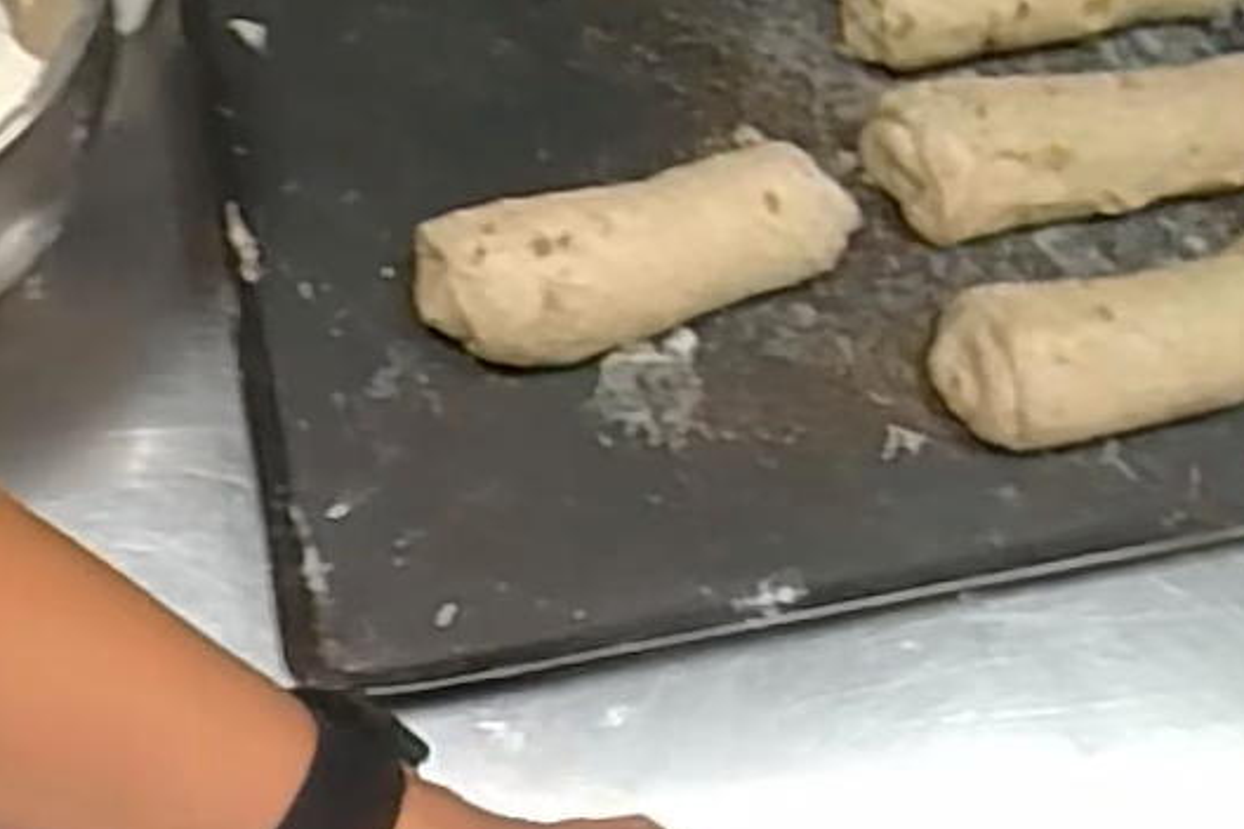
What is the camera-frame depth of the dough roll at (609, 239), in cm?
52.5
